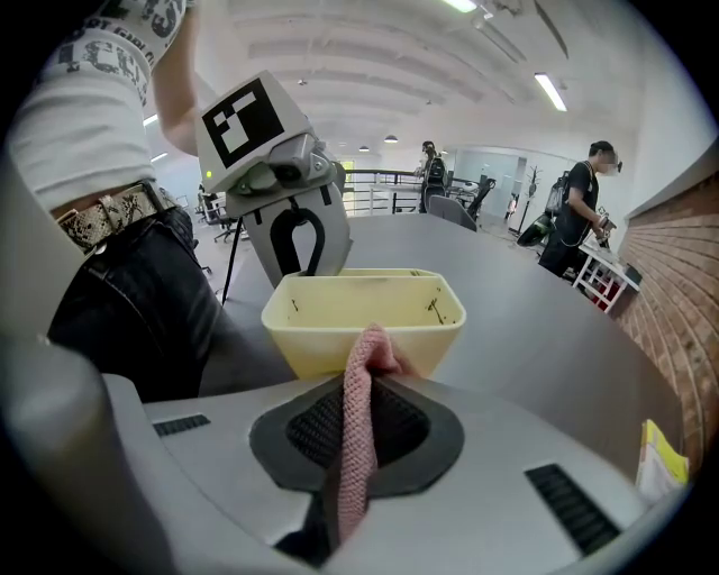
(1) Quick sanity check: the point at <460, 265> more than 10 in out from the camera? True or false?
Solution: true
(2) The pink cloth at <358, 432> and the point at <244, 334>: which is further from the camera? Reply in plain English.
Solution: The more distant is the point at <244, 334>.
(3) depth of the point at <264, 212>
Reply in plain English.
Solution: Roughly 5.0 in from the viewpoint.
